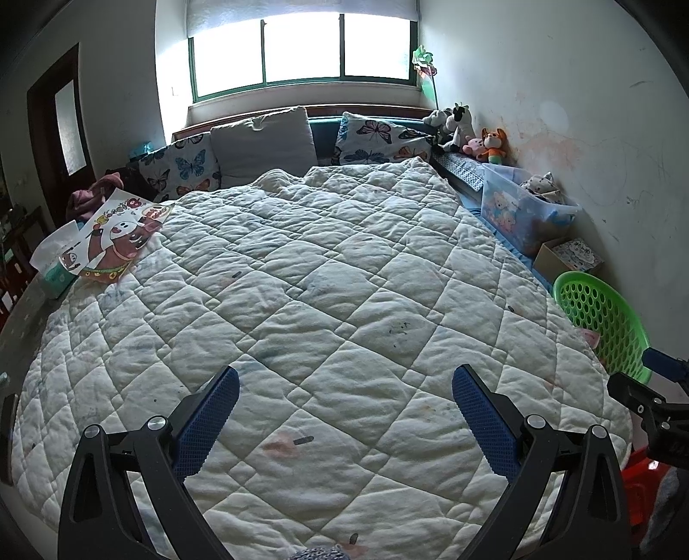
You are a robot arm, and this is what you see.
Please compute the straight-line distance between the spot at (x=394, y=503) and the spot at (x=187, y=198). (Unit: m) Roughly is fine. Number only.
=> 0.66
Depth of the spot at (x=374, y=217) from the viewer (m)? Roughly is fine. Number only.
=> 0.41
Does the spot at (x=182, y=177) appear deeper in the image than the spot at (x=386, y=222)? Reply YES or NO.
=> YES
Tell me how far into the scene the spot at (x=312, y=95) sits, measured from the camera. (Unit: m) Roughly is fine. Number only.
=> 1.73
Of the two, the spot at (x=394, y=503) and the spot at (x=293, y=198), which is closest to the camera?
=> spot at (x=394, y=503)
How far is the spot at (x=182, y=177) to the spot at (x=386, y=222) (m)? Roughly is fine. Number only.
=> 1.49
the depth at the spot at (x=187, y=198) (m)? Roughly is fine. Number only.
=> 0.52
distance the spot at (x=293, y=198) and the spot at (x=312, y=95)
(Unit: m) Roughly is fine. Number only.
=> 1.91
